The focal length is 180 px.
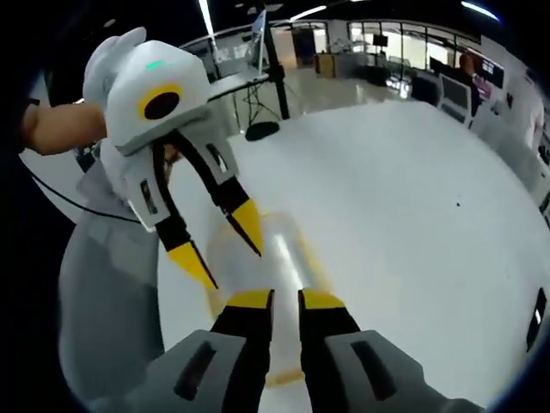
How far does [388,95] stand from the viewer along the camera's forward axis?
2.758 meters

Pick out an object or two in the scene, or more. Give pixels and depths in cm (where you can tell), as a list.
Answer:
- box (267, 258): 25.2 cm
- forearm (60, 126)

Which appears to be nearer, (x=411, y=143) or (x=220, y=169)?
(x=220, y=169)

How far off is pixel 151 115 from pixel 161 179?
0.058 m

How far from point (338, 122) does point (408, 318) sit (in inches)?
20.18

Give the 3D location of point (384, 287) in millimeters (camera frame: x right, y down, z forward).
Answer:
(133, 102, 194)

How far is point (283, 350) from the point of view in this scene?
169 mm

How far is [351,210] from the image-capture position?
0.280 meters

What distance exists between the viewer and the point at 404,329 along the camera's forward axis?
0.499 feet

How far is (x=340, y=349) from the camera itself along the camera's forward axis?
0.047 metres

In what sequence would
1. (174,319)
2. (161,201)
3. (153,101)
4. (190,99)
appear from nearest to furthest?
(153,101) → (190,99) → (161,201) → (174,319)

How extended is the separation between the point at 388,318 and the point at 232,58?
6.092 meters

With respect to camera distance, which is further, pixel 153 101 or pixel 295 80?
pixel 295 80

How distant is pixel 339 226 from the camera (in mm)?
265

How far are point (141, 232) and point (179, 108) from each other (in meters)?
0.325

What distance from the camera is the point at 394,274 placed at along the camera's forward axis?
0.201 meters

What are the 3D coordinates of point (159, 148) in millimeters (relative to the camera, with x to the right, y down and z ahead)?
(-100, -49, 117)

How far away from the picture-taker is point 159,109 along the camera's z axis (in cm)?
7.3
